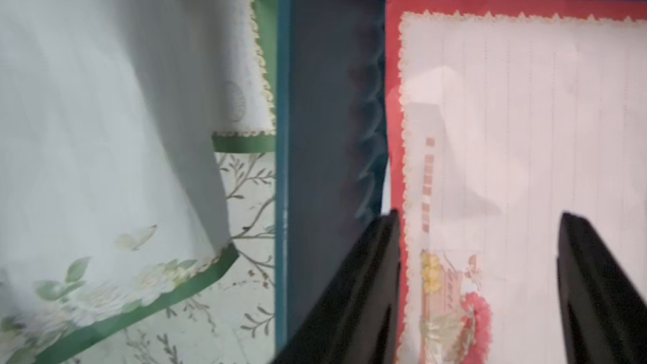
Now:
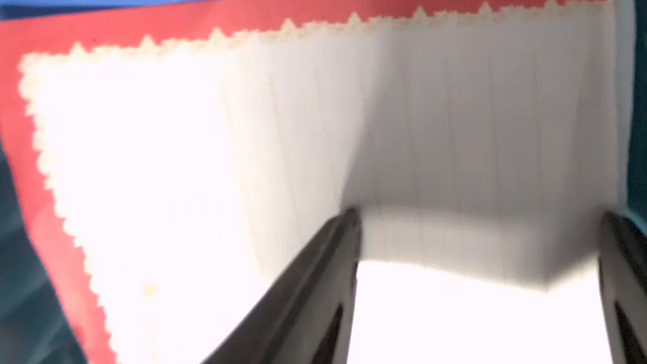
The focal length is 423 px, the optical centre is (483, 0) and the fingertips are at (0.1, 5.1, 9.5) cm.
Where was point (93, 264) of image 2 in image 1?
[406, 122]
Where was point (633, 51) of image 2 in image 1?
out of view
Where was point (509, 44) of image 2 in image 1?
[639, 40]
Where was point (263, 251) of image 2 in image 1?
[487, 134]
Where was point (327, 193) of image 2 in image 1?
[525, 109]
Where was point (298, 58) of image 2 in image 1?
[524, 33]
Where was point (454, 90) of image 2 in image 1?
[604, 61]
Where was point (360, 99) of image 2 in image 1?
[552, 59]
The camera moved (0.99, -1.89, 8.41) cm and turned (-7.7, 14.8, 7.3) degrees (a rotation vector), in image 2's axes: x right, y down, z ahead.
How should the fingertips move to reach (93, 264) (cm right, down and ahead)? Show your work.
Same point in image 1: (406, 122)
Lens distortion: small
Corrected for the turn = (406, 122) rotated by (7.7, -14.8, -7.3) degrees = (303, 86)
Disparity in x = 303 − 93 = 210 px
Pixels from centre = 303 − 483 = -180 px
Depth = (focal length × move right − pixels from centre × move ahead) / disparity = (423 × 0.99 − (-180) × 8.41) / 210 = (418.77 − (-1513.8)) / 210 = 1932.57 / 210 = 9.2 cm
Right of the camera ≈ -8.5 cm
Down from the camera ≈ 5.4 cm
Offset = (right, down, depth) − fingertips = (-8.5, 5.4, 9.2) − (0.1, 5.1, 9.5) = (-8.6, 0.3, -0.3) cm
Between the fingers? no
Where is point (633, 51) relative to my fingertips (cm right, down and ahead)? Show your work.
Same point in image 1: out of view, so can't triangulate
Depth ≈ 9.3 cm
Right of the camera = (x − centre x) × depth / focal length = (633 − 483) × 9.3 / 423 = 3.3 cm
Down from the camera = (y − centre y) × depth / focal length = (51 − 0) × 9.3 / 423 = 1.1 cm
Offset = (right, down, depth) − fingertips = (3.3, 1.1, 9.3) − (0.1, 5.1, 9.5) = (3.2, -4.0, -0.2) cm
Between the fingers? no
